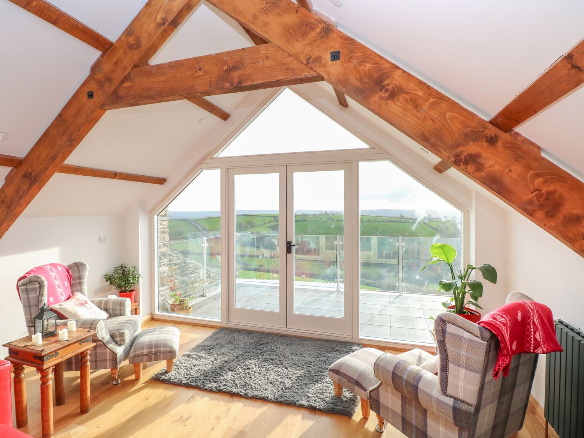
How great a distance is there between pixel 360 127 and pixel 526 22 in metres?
2.63

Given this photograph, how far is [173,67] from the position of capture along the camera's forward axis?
2072mm

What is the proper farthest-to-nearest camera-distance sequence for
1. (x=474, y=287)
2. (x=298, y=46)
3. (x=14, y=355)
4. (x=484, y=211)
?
(x=484, y=211), (x=474, y=287), (x=14, y=355), (x=298, y=46)

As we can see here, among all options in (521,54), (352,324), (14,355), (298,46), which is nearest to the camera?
(521,54)

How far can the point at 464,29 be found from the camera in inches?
47.9

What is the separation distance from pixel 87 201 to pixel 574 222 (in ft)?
13.5

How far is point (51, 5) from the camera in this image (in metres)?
1.88

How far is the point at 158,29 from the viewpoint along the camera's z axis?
2.18 m

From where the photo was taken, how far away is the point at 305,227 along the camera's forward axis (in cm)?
395

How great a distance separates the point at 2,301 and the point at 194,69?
9.37ft

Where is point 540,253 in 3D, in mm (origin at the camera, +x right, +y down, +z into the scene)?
(1844, 254, 2422)

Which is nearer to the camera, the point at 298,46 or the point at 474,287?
the point at 298,46

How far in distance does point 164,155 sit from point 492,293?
12.5ft

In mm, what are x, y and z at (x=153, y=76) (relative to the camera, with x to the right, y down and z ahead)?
(-908, -935, 2141)

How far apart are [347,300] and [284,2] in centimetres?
301

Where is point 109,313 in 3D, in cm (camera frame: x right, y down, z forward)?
(-184, 95, 329)

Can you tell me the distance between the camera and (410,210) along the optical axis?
11.8 feet

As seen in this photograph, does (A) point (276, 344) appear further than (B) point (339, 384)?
Yes

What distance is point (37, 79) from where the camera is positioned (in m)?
2.21

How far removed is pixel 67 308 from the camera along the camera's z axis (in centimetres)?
275

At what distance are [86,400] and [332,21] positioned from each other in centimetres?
309

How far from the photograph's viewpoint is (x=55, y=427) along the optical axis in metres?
2.26

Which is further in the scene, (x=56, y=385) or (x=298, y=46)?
(x=56, y=385)
